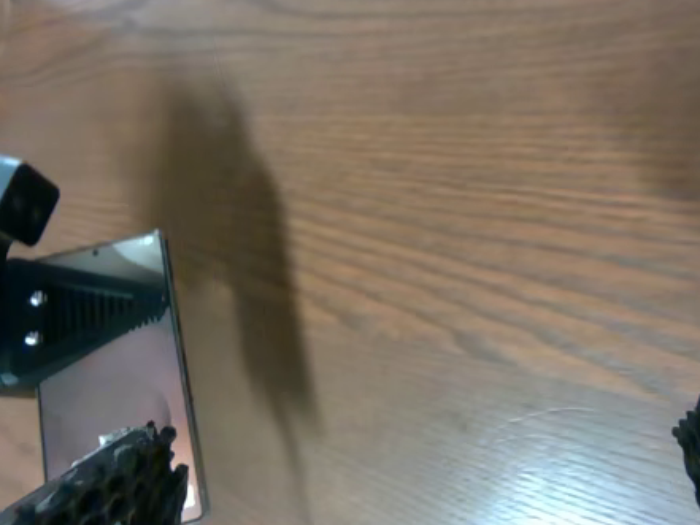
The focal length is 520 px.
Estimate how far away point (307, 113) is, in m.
0.360
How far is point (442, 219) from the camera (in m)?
0.292
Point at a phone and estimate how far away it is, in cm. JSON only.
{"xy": [121, 389], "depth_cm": 27.8}
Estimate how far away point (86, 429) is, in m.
0.270
